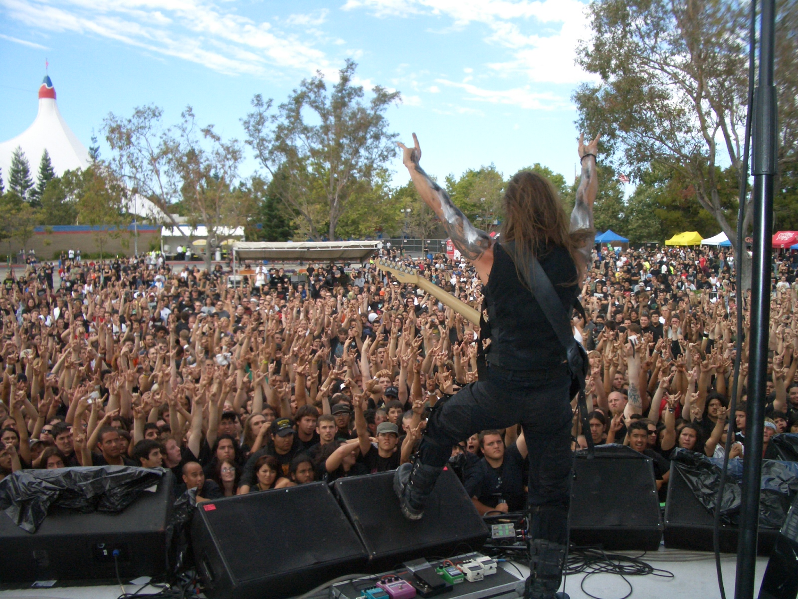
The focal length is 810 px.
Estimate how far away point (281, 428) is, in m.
6.085
